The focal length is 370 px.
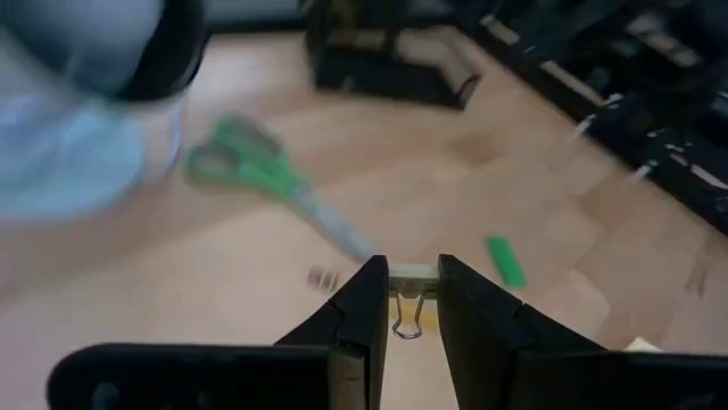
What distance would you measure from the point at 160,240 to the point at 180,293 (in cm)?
4.0

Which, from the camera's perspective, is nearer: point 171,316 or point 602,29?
point 171,316

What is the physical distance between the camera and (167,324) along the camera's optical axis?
210mm

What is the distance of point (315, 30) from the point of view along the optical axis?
1.407 ft

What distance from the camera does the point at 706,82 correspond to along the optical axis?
257mm

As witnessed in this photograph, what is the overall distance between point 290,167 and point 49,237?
169mm

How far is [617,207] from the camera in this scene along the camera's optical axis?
47.7 centimetres

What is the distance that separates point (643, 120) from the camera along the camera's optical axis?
0.539 metres

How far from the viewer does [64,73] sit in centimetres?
16.3

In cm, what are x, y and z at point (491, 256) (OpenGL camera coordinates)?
(11.4, -4.4, -33.7)

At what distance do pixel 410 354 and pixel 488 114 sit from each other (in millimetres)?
382

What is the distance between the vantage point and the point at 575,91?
0.646 m

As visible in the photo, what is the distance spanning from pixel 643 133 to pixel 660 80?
34.8 cm

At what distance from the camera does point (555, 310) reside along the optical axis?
0.322 meters

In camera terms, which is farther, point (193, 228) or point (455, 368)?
point (193, 228)

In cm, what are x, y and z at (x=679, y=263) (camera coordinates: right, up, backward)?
(37.9, -6.7, -44.2)
